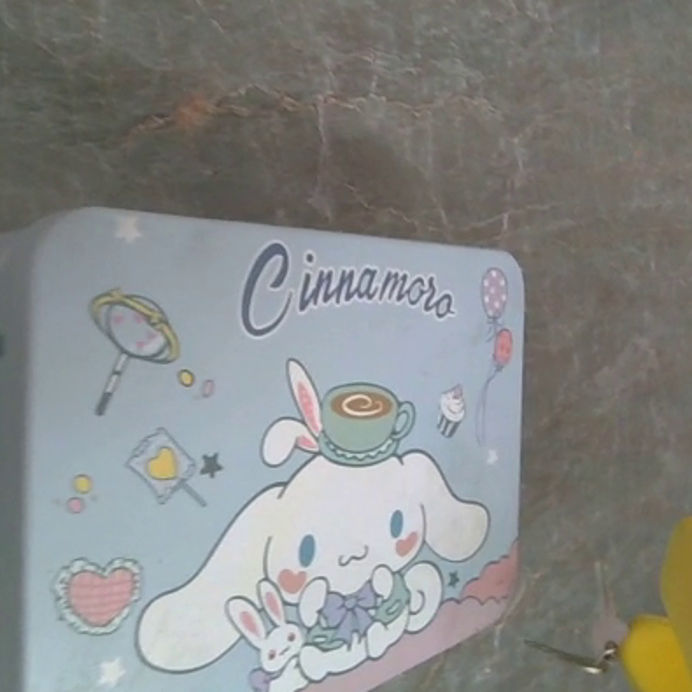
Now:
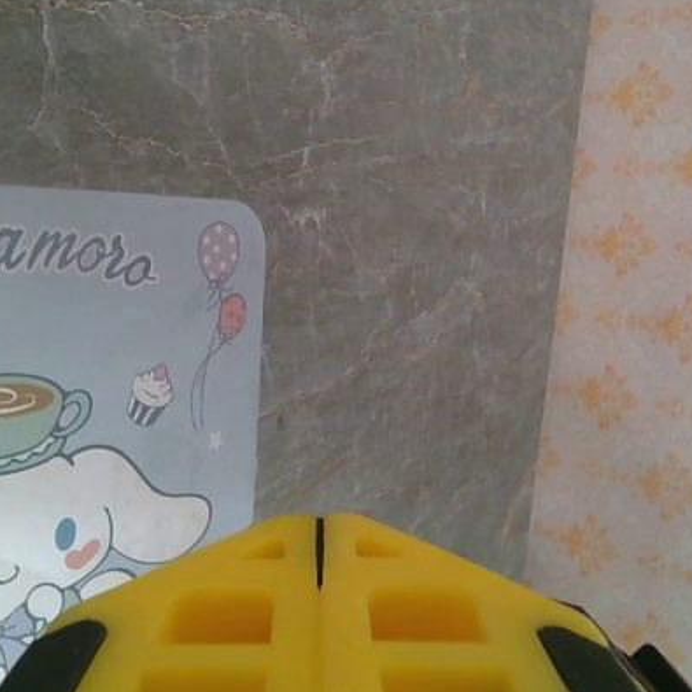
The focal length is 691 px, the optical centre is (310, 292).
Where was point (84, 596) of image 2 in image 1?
[407, 581]
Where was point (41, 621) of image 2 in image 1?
[380, 597]
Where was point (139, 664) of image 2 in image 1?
on the gripper
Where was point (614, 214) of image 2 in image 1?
out of view
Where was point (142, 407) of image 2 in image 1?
[446, 420]
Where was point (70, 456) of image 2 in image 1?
[401, 457]
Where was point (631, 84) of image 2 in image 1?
out of view
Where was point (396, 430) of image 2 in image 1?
[586, 482]
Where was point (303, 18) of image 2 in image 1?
[500, 101]
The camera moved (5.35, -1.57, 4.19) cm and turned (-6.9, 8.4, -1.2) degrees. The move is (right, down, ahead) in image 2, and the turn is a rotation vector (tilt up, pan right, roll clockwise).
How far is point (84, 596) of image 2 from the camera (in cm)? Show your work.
Same point in image 1: (407, 581)
Lens distortion: small
With the camera's turn undone = (407, 581) rotated by (6.9, -8.4, 1.2) degrees = (298, 486)
Shift in x = 298 − 84 = 214 px
Pixels from centre = 298 − 310 = -12 px
Depth = (focal length × move right − pixels from centre × move ahead) ÷ shift = (691 × 5.35 − (-12) × 4.19) ÷ 214 = (3696.85 − (-50.28)) ÷ 214 = 3747.13 ÷ 214 = 17.5 cm
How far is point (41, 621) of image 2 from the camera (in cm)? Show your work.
Same point in image 1: (380, 597)
Lens distortion: small
With the camera's turn undone = (380, 597) rotated by (6.9, -8.4, 1.2) degrees = (272, 502)
Shift in x = 272 − 41 = 231 px
Pixels from centre = 272 − 310 = -38 px
Depth = (focal length × move right − pixels from centre × move ahead) ÷ shift = (691 × 5.35 − (-38) × 4.19) ÷ 231 = (3696.85 − (-159.22)) ÷ 231 = 3856.07 ÷ 231 = 16.7 cm
